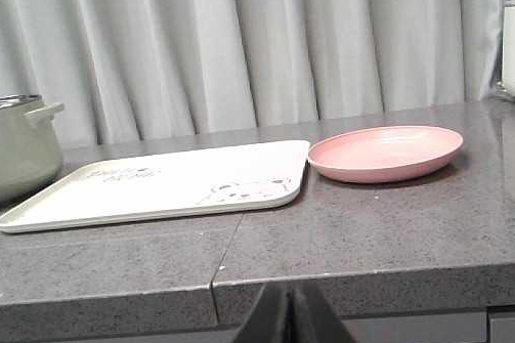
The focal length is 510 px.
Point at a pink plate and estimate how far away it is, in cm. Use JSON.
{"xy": [395, 153], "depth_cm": 69.5}
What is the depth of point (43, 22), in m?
1.004
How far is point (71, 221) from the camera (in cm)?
59.8
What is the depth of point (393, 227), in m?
0.483
